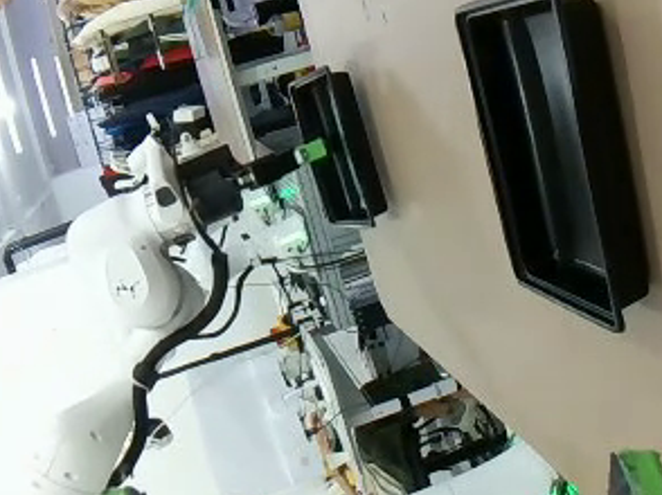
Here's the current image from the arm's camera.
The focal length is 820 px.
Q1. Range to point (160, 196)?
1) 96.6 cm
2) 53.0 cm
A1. 1

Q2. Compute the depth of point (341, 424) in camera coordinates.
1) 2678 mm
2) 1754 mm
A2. 1

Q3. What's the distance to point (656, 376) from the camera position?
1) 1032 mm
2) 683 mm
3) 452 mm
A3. 3

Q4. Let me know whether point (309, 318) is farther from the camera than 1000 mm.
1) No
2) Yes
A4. 2

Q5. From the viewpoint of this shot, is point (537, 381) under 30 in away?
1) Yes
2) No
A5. 1

